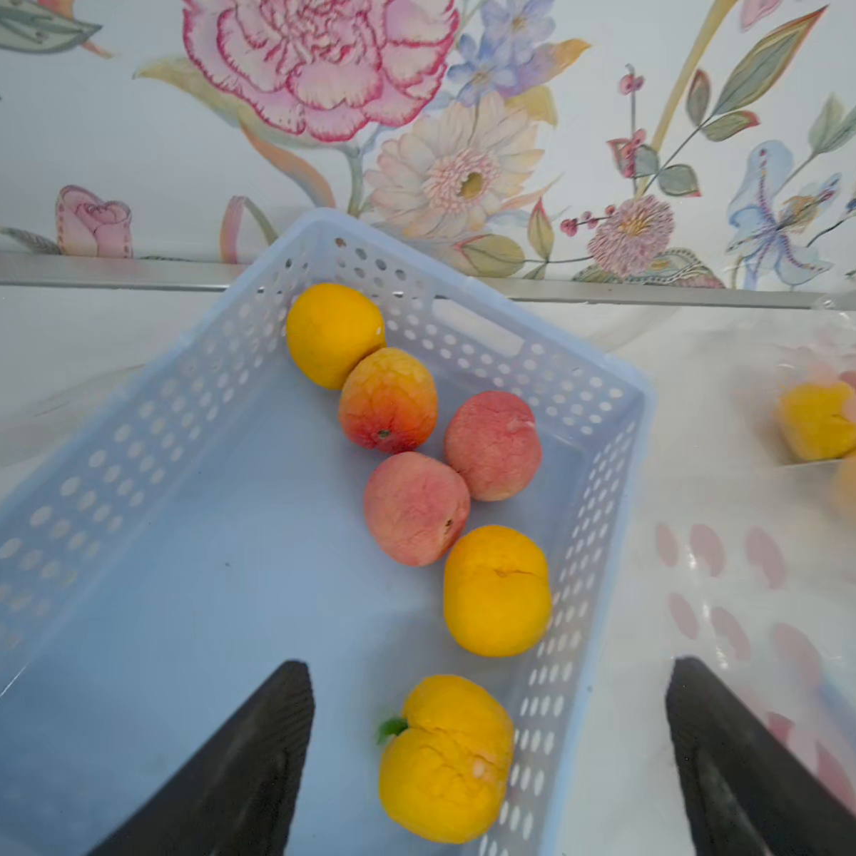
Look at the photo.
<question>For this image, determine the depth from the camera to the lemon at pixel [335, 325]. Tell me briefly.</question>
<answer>29.4 cm, roughly.</answer>
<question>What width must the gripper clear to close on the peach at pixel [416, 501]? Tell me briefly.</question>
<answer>Roughly 5.8 cm.</answer>
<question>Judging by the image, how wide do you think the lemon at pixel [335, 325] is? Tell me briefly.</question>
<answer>roughly 5.8 cm</answer>
